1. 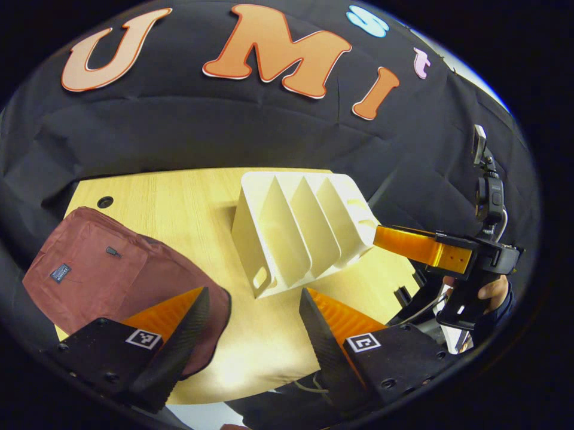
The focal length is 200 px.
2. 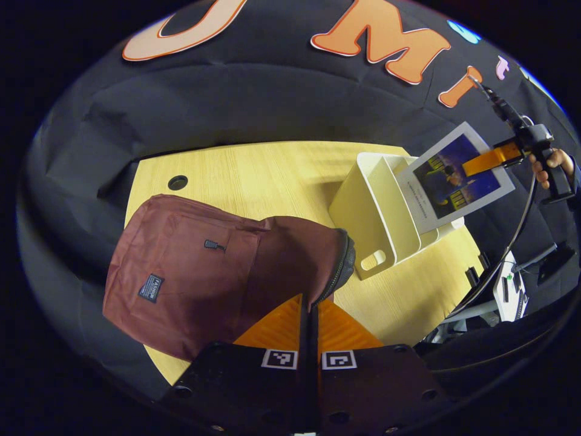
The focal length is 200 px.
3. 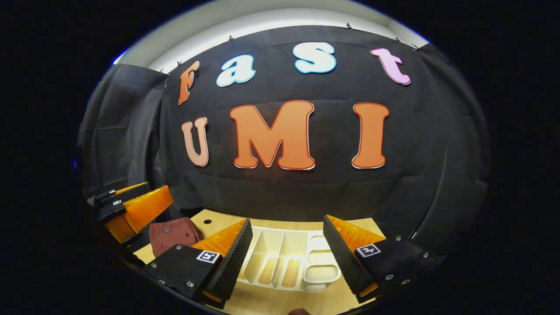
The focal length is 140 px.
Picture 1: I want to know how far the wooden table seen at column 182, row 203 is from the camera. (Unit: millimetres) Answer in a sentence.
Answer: The wooden table seen at column 182, row 203 lies at roughly 509 mm from the camera.
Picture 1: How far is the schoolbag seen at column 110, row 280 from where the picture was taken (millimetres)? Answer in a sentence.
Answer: From where the picture was taken, the schoolbag seen at column 110, row 280 is about 226 mm away.
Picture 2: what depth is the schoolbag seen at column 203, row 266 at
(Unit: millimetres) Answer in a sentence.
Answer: The camera is separated from the schoolbag seen at column 203, row 266 by 299 mm.
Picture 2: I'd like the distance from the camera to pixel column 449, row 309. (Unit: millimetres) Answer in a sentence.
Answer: Looking through the camera, pixel column 449, row 309 is about 395 mm away.
